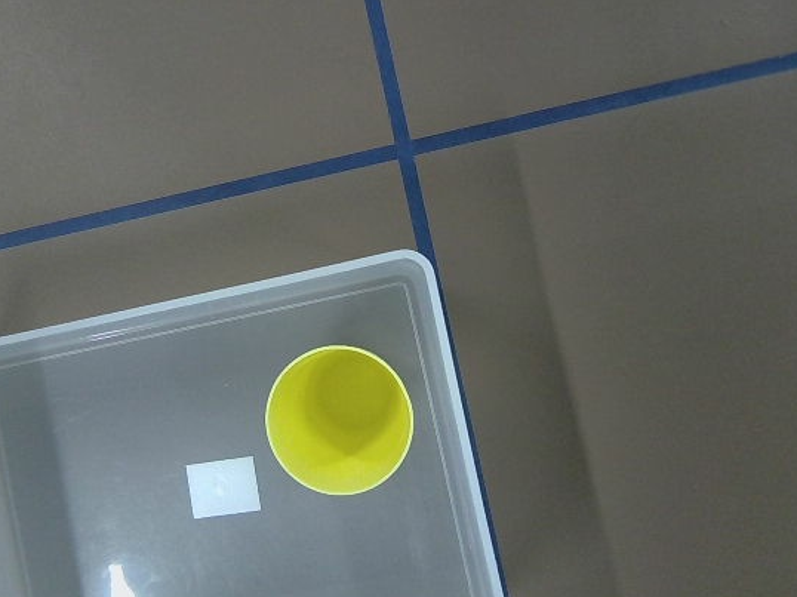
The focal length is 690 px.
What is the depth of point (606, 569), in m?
0.418
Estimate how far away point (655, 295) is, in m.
0.420
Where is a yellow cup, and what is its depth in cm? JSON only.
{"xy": [338, 412], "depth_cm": 43.5}
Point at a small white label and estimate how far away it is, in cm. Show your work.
Location: (224, 488)
Opposite edges: (190, 492), (255, 483)
Size in pixels = √((255 - 190)² + (492 - 483)²) = 66 px
Physical size ≈ 4.3 cm
Distance = focal length · physical size / size in pixels = 690 · 4.3 / 66 = 45.0 cm
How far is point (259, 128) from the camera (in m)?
0.448
